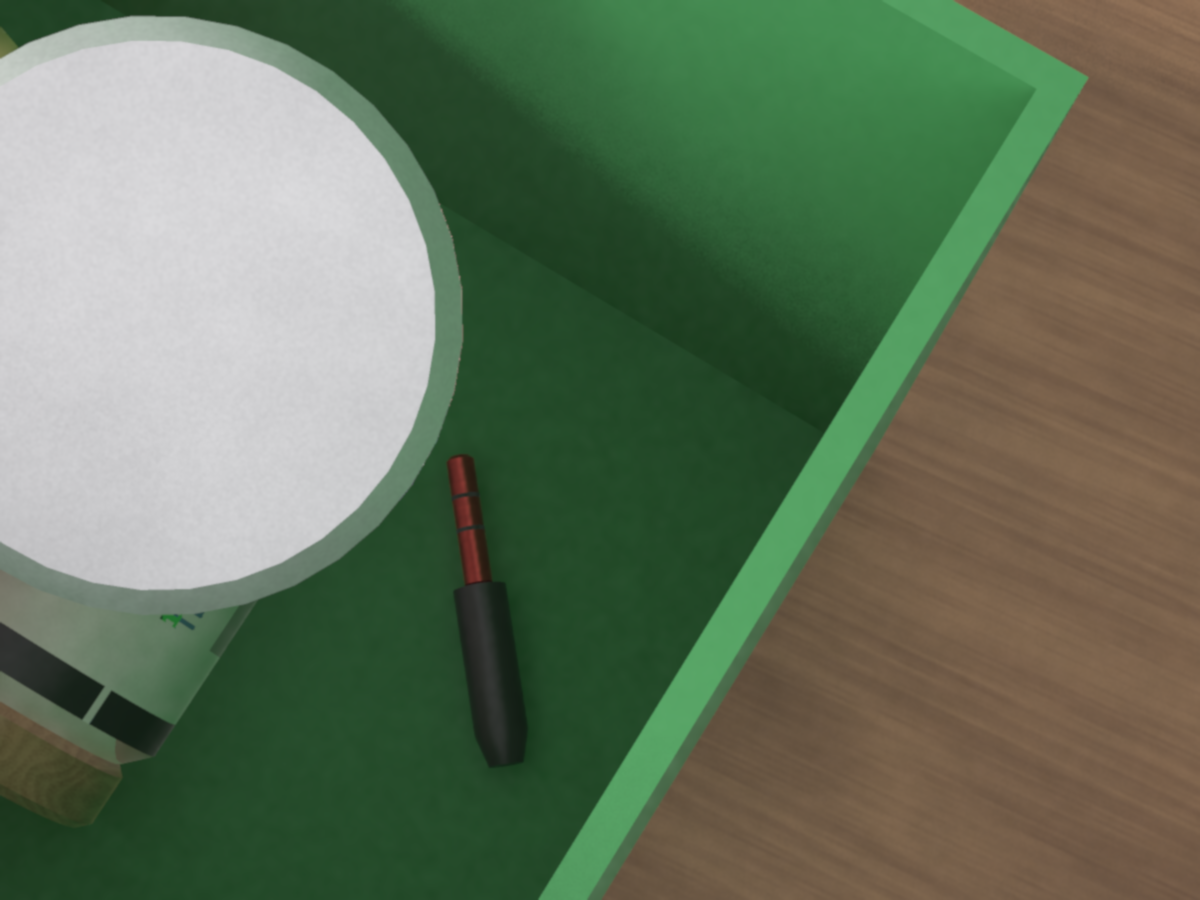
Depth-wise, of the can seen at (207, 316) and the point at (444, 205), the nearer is the can seen at (207, 316).
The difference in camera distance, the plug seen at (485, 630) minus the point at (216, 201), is 17cm.
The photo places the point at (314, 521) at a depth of 31cm.
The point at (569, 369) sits 49cm from the camera.
